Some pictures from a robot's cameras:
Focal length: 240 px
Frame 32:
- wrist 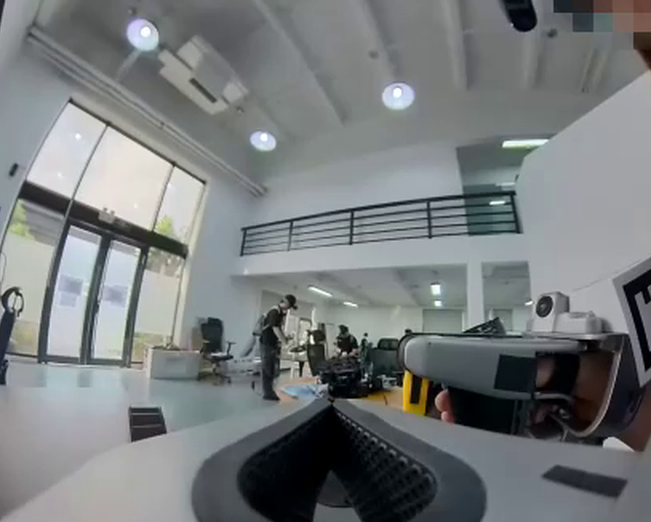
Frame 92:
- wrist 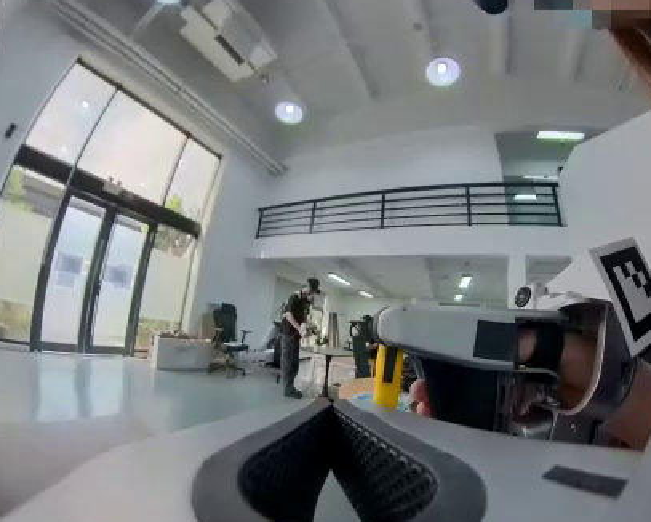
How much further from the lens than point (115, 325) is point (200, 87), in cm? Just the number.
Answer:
73
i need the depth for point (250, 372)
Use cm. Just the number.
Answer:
395
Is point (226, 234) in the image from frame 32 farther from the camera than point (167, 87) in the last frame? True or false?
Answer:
true
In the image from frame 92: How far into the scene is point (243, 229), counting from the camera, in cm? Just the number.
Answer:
500
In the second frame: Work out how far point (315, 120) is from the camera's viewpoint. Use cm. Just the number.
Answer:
533
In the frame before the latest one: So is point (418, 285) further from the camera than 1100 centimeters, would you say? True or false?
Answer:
false
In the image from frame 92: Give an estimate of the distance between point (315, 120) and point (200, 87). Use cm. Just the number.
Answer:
262
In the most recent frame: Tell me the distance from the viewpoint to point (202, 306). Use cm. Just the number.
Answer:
409
